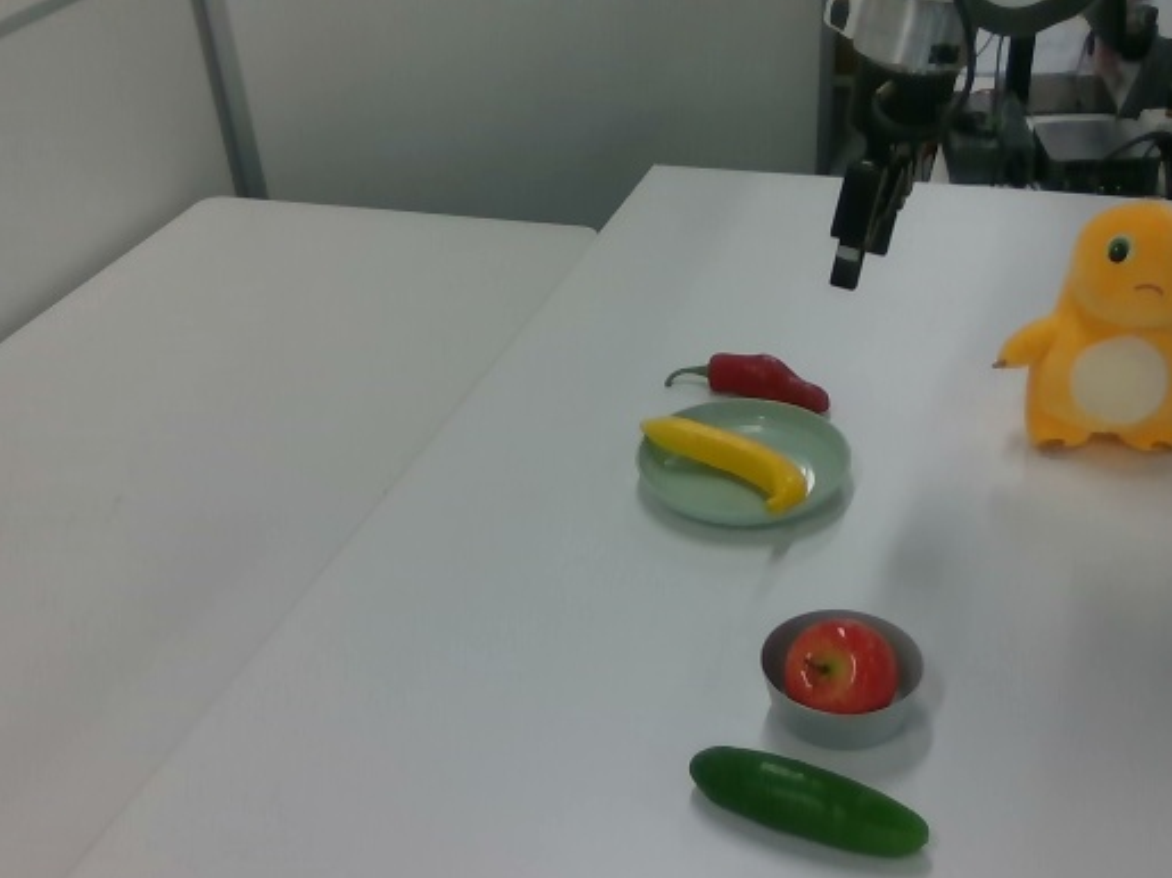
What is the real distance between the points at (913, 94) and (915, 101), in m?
0.005
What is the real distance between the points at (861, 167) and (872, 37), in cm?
9.2
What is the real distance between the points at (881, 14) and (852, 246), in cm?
16.8
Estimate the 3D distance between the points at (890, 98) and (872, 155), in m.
0.04
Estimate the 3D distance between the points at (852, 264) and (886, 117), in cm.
11.2
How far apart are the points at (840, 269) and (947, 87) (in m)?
0.15
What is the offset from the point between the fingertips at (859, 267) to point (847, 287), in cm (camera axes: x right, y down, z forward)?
-1.7, 2.4, -4.0
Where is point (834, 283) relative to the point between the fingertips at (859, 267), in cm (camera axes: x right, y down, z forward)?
-2.7, 2.0, -3.7
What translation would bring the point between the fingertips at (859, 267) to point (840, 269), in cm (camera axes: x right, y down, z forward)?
-2.5, 1.2, -5.2
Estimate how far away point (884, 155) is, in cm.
105.0
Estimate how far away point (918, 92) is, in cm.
102.3
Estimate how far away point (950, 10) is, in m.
0.99
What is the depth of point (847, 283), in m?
1.09
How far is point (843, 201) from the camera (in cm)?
104.6
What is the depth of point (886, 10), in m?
1.00
